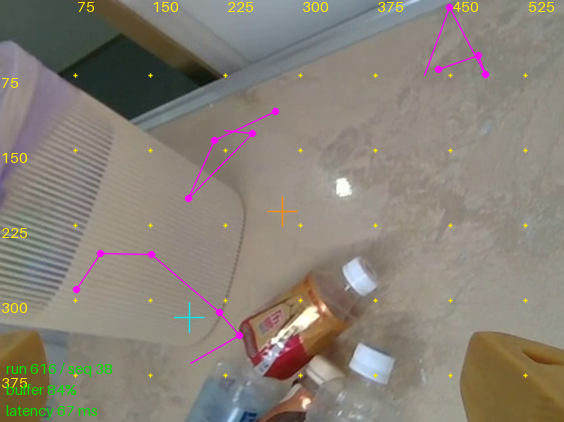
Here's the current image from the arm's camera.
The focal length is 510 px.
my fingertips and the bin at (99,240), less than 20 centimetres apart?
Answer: Nope
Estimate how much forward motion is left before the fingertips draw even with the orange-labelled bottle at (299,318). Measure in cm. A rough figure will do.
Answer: Roughly 26 centimetres
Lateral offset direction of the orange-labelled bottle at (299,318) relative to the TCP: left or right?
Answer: Right
